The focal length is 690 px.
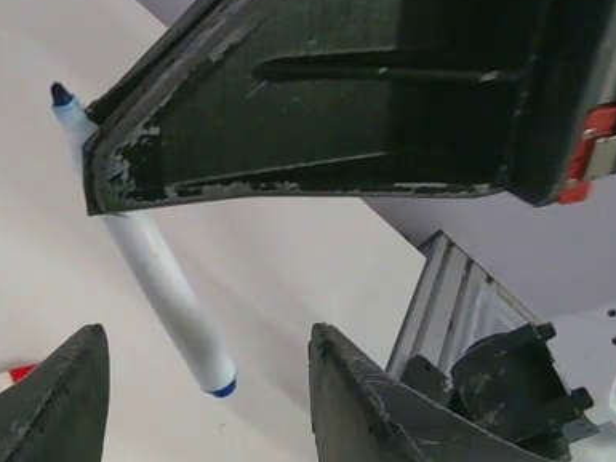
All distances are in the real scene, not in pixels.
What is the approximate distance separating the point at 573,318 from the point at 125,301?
29.0cm

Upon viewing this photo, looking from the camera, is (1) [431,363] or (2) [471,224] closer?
(1) [431,363]

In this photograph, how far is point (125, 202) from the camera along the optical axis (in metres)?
0.124

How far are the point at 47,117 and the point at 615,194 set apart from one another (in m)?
0.551

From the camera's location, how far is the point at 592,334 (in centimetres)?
44.0

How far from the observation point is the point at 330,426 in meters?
0.118

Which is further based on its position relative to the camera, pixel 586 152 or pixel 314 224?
pixel 314 224

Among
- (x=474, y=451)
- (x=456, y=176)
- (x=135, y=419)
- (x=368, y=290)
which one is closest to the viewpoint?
(x=474, y=451)

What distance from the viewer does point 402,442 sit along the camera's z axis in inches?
3.34

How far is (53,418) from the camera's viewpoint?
9.0 centimetres

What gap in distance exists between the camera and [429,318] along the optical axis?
0.683 meters

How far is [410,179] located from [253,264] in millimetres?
438

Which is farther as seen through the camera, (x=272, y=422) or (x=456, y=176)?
(x=272, y=422)

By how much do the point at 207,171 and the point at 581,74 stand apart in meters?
0.069

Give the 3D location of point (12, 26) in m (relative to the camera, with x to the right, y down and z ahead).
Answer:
(-0.252, -0.175, 0.563)

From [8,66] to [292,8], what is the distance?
484 millimetres

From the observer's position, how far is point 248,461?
0.448 meters

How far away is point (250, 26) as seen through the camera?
0.390ft

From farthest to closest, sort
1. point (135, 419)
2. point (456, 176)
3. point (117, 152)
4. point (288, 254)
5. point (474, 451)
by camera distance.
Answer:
point (288, 254) > point (135, 419) > point (456, 176) > point (117, 152) > point (474, 451)

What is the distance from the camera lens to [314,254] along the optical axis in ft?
2.078

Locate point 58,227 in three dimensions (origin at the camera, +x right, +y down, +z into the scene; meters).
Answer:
(-0.175, -0.002, 0.464)

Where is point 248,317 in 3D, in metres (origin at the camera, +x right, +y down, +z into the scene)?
(-0.047, 0.067, 0.531)
